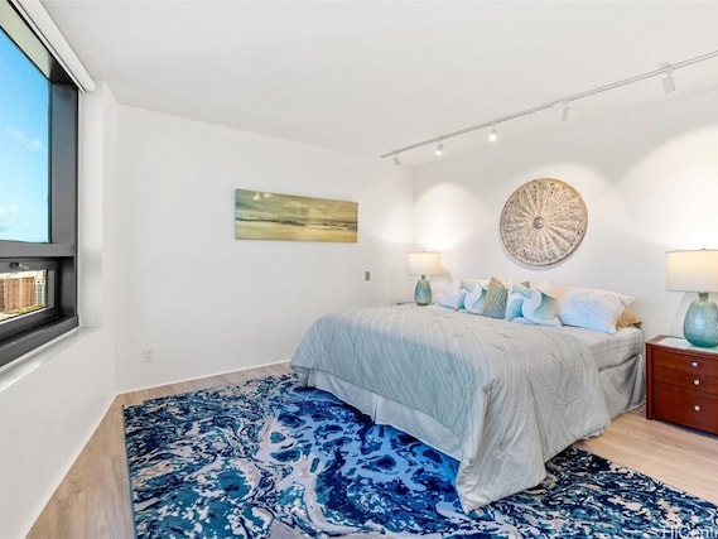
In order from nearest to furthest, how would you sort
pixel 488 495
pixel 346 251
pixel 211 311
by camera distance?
pixel 488 495 → pixel 211 311 → pixel 346 251

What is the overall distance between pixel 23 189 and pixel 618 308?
4.07m

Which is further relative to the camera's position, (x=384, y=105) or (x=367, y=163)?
(x=367, y=163)

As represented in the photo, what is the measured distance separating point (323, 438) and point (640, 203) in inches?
123

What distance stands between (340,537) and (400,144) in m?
3.68

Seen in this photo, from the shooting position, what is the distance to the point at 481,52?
2335 millimetres

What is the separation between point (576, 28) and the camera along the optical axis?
2091mm

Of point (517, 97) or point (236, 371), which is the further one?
point (236, 371)

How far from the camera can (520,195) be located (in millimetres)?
4005

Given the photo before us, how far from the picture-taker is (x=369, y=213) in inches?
193

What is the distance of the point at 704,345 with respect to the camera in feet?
8.60

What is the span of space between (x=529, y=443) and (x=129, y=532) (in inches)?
72.6

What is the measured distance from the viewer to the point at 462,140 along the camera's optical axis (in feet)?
13.5

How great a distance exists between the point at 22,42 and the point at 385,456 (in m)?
2.98

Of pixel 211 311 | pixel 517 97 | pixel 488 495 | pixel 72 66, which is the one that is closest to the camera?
pixel 488 495

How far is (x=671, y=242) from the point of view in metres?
3.03

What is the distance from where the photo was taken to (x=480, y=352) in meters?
2.08

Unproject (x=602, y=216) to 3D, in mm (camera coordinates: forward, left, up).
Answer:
(3431, -2166, 471)

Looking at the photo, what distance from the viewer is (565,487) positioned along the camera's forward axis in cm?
194

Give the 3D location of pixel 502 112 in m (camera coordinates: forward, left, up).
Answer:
(3.31, -1.23, 1.34)

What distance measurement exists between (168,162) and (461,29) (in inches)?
104

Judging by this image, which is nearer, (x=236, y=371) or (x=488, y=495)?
(x=488, y=495)

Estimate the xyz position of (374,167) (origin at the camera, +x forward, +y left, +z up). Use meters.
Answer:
(4.95, -0.20, 1.30)
